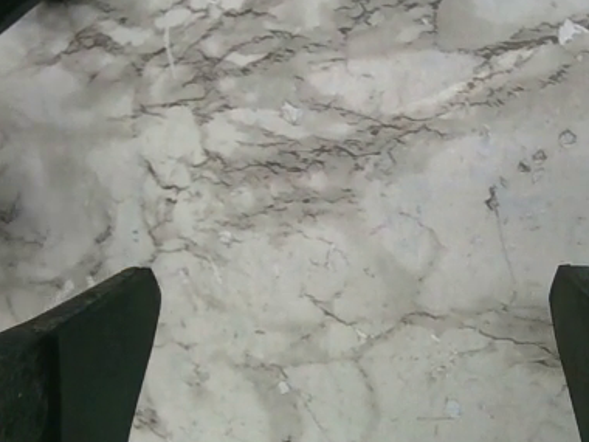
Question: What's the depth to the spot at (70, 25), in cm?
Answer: ~37.7 cm

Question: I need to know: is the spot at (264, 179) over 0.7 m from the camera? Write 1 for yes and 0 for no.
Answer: 0

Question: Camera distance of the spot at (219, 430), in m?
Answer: ~0.336 m

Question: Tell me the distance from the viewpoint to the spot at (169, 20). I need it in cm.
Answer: ~33.4 cm

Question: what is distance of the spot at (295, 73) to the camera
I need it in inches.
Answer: ~11.6 in

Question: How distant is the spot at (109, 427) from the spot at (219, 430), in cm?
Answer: ~21.7 cm

